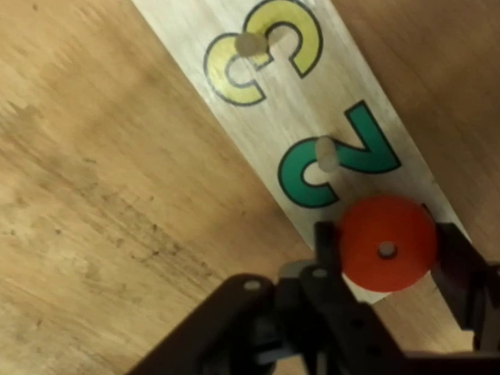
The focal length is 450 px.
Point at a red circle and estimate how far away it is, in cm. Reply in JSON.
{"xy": [383, 219], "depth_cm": 15.8}
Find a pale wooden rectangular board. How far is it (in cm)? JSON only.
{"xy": [196, 0], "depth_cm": 15.3}
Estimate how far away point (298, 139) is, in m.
0.170
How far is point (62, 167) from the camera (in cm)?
17.6
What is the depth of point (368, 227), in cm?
15.8
